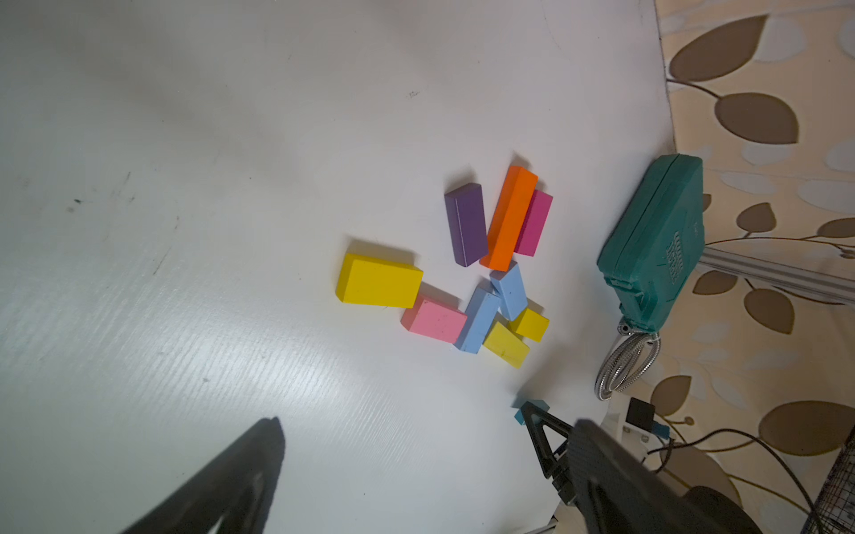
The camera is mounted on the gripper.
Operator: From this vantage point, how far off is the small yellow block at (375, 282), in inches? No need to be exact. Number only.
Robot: 8
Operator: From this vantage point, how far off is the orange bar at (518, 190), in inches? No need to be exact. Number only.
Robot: 10
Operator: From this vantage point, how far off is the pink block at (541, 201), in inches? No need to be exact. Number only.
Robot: 11
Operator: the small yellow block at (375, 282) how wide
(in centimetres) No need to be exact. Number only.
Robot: 3
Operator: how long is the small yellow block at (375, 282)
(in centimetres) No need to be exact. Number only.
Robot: 6
